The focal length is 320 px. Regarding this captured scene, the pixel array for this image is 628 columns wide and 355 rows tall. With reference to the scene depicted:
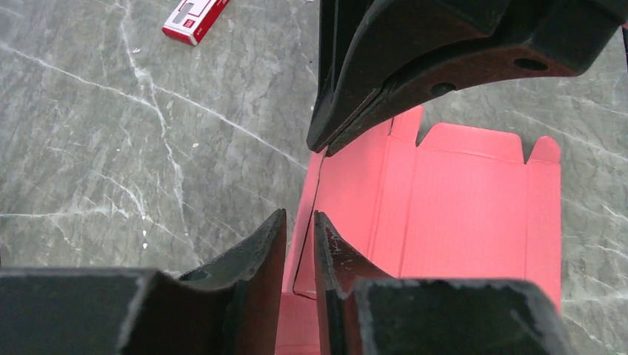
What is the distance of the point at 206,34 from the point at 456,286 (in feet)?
1.171

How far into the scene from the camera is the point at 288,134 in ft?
0.905

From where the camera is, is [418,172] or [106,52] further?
[106,52]

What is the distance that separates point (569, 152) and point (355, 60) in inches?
9.03

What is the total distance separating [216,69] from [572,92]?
1.021 ft

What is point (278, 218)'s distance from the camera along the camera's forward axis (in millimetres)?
130

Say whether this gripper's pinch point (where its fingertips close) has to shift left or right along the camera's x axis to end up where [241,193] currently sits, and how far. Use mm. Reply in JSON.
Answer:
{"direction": "left", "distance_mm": 53}

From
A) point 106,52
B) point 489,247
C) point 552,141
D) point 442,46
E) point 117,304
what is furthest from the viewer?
point 106,52

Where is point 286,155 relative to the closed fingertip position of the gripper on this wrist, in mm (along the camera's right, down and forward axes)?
(-16, -37, 120)

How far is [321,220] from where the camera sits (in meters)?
0.127

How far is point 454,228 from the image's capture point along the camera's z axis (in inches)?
8.47

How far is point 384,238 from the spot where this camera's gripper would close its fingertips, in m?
0.088

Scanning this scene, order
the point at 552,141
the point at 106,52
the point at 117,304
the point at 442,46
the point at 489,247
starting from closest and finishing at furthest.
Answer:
the point at 117,304, the point at 442,46, the point at 489,247, the point at 552,141, the point at 106,52

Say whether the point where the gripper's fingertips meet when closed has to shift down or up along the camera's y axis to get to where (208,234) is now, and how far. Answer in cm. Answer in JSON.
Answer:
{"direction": "down", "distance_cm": 2.6}

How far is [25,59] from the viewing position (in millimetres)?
346

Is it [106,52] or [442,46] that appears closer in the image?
[442,46]

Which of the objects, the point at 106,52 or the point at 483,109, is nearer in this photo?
the point at 483,109

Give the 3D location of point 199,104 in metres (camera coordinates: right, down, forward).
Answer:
(-0.106, -0.070, 0.298)

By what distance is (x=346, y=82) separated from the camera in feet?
0.381

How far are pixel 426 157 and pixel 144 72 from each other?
283 millimetres

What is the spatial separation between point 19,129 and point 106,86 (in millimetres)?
94

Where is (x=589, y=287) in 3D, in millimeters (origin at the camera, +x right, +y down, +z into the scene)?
(183, 72, 210)

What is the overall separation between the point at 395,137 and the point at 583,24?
0.171 metres

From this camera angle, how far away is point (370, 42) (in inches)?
3.66

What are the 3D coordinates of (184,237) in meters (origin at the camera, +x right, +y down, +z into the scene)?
(-0.103, 0.046, 0.256)

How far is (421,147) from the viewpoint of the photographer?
0.237 m

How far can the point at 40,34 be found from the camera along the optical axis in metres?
0.357
